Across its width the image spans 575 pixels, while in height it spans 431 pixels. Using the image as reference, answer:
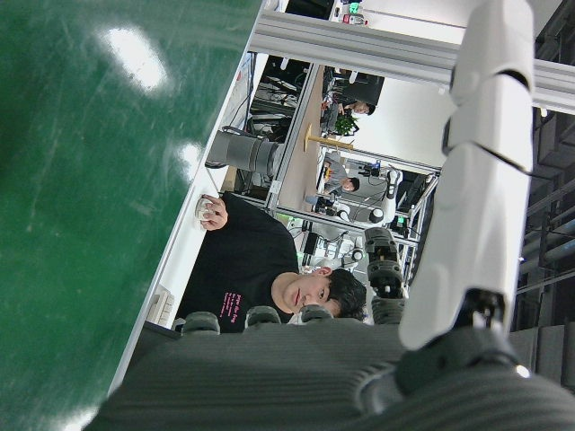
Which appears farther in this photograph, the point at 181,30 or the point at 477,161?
the point at 181,30

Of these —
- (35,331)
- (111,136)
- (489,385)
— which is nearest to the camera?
(489,385)

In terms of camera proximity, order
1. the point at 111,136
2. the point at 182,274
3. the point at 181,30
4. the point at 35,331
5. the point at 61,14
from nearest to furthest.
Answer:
the point at 61,14 < the point at 35,331 < the point at 111,136 < the point at 181,30 < the point at 182,274

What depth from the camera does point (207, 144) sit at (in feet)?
1.095

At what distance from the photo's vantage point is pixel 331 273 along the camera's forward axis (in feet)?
4.510

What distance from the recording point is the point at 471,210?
7.6cm

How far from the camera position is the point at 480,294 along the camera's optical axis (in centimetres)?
7.3

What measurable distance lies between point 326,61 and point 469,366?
613 millimetres

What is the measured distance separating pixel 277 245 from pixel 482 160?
4.657ft

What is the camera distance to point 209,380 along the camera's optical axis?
8.6cm

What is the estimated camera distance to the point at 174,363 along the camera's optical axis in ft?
0.304

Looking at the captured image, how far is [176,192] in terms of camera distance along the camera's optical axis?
0.296 m

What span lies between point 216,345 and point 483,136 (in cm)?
7.4

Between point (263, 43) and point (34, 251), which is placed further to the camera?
point (263, 43)

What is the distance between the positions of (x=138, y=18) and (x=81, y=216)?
0.101 m

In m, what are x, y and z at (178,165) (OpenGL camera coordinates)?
(-0.076, 0.037, -0.289)

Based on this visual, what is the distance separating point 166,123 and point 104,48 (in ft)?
0.249

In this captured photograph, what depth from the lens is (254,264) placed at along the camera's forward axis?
1.436 metres

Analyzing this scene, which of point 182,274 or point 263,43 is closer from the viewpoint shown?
point 263,43

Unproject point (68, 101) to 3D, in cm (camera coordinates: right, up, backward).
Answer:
(-9.0, 4.8, -17.0)

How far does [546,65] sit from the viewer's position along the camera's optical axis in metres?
0.572

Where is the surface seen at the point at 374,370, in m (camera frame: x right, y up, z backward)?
(0.018, -0.031, -0.086)
